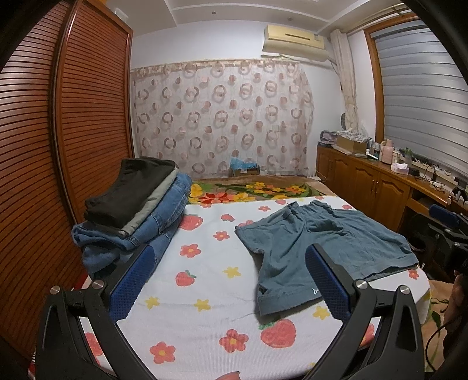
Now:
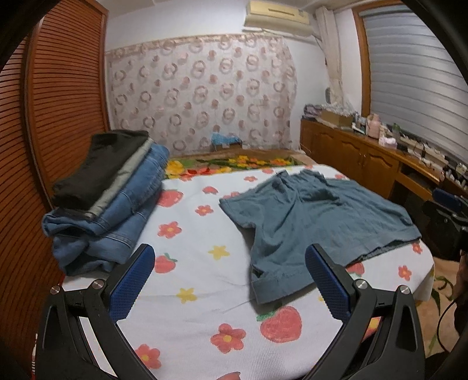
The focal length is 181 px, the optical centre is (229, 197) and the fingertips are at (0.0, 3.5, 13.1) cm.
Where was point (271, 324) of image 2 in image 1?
[270, 333]
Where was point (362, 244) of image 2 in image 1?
[358, 270]
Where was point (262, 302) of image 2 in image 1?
[264, 313]
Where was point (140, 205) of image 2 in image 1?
[166, 227]
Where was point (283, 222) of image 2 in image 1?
[289, 249]
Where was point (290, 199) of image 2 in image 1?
[297, 229]
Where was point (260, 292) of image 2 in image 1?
[263, 305]
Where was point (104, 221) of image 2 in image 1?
[135, 239]
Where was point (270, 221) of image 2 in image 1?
[278, 248]
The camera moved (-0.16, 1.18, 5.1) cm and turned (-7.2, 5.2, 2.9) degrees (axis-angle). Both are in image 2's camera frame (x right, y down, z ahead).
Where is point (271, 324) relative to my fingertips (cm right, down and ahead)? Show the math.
In image 1: (270, 333)
Lens distortion: too large to triangulate
Depth ≈ 15.7 cm
Right of the camera ≈ 4.6 cm
Down from the camera ≈ 13.8 cm
From the fingertips = (right, down, depth) - fingertips = (4.6, 13.8, 15.7) - (0.0, 3.5, 13.1) = (4.6, 10.3, 2.6) cm
Between the fingers? no
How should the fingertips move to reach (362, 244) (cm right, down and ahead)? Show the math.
In image 1: (358, 270)
Lens distortion: too large to triangulate
Depth ≈ 23.2 cm
Right of the camera ≈ 22.1 cm
Down from the camera ≈ 7.7 cm
From the fingertips = (right, down, depth) - fingertips = (22.1, 7.7, 23.2) - (0.0, 3.5, 13.1) = (22.1, 4.2, 10.1) cm
Between the fingers? no
